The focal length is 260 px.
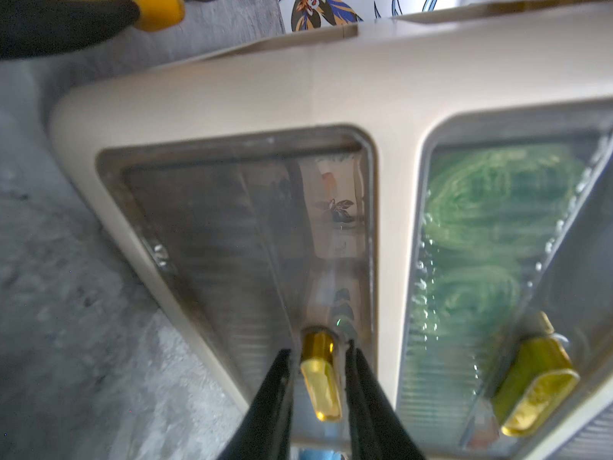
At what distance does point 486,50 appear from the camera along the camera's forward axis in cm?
4.7

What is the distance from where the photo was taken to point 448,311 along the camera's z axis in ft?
0.26

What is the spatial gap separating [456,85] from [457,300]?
0.190 ft

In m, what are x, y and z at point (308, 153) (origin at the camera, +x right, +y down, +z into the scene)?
(0.001, -0.017, 0.059)

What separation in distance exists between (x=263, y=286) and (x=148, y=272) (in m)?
0.04

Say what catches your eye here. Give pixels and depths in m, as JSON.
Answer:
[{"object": "gold handle", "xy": [319, 378], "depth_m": 0.090}, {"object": "green mass", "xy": [492, 222], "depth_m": 0.062}]

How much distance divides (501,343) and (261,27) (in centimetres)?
25.5

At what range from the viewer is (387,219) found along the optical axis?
6.4 centimetres

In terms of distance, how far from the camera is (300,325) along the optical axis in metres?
0.09

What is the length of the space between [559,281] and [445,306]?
3.1 centimetres

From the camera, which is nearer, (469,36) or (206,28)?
(469,36)

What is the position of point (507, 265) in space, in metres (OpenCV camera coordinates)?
(0.056, 0.009, 0.068)

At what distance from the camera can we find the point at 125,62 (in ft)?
0.29

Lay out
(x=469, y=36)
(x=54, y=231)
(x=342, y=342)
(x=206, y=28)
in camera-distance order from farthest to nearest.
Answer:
(x=206, y=28)
(x=342, y=342)
(x=54, y=231)
(x=469, y=36)

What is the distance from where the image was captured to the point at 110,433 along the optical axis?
0.275 feet

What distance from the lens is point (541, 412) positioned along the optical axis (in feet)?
0.31

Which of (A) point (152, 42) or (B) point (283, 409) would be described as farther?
(A) point (152, 42)

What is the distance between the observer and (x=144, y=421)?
3.76 inches
